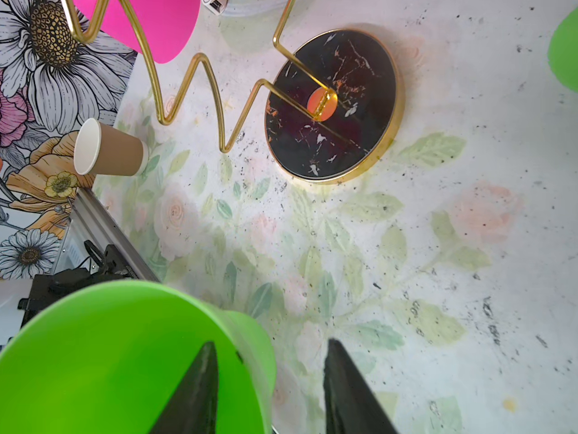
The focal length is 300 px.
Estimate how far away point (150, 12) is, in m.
0.25
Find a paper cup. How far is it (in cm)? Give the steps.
Location: (111, 152)
Endpoints: (110, 174), (111, 127)
Apparent size = √((111 - 110)² + (174 - 127)²) = 47 px
Actual size ≈ 7.3 cm
Distance = focal length × actual size / apparent size = 300 × 7.3 / 47 = 46.6 cm
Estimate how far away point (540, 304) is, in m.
0.22
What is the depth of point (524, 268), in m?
0.22
